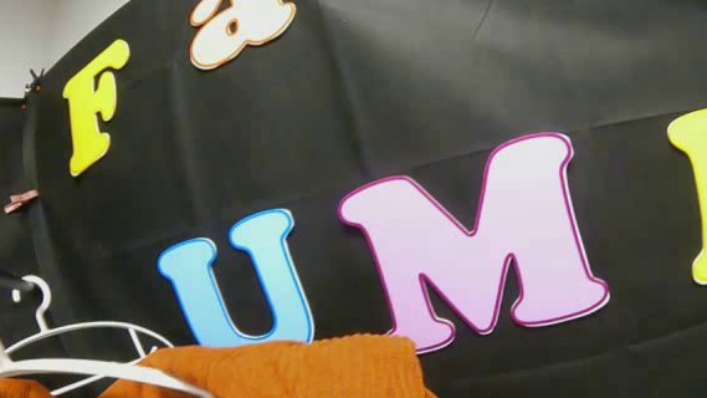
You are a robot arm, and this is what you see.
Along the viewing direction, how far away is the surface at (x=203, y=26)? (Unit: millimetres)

735 millimetres

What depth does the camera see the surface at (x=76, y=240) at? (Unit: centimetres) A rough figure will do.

82 centimetres

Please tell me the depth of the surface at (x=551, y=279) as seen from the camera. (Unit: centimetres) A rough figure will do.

50 centimetres

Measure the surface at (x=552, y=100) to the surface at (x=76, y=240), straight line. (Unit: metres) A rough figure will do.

1.06 metres

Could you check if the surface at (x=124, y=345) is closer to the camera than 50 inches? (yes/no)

yes

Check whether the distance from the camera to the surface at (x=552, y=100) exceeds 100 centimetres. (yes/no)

no

